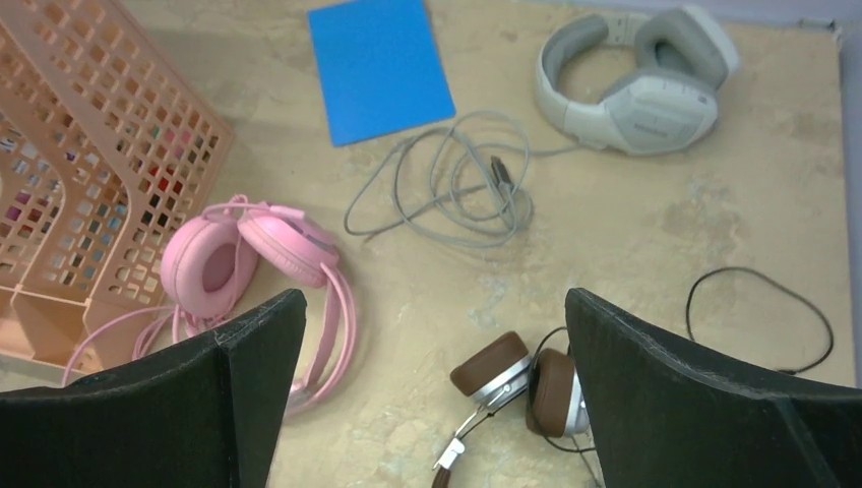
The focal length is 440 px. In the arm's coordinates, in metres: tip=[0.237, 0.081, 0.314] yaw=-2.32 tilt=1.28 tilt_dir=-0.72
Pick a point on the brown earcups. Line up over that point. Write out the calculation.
Brown earcups: at (518, 381)
Spot straight below the gripper: (468, 377)
Offset right in the picture ≈ 0.042 m
Offset up in the picture ≈ -0.004 m
Picture right, in the arm's axes = (cos(yaw), sin(yaw)) = (cos(-2.32), sin(-2.32)) = (-0.681, -0.732)
Picture up, in the arm's axes = (-sin(yaw), cos(yaw)) = (0.732, -0.681)
Move = offset right * picture right + offset up * picture up = 0.042 * (-0.681, -0.732) + (-0.004) * (0.732, -0.681) = (-0.032, -0.028) m
Goal = tip + move = (0.237, 0.081) + (-0.032, -0.028) = (0.205, 0.053) m
Length of the move = sqrt((-0.032)^2 + (-0.028)^2) = 0.043 m
Lined up already (within 0.02 m)? 0.043 >= 0.02, so no
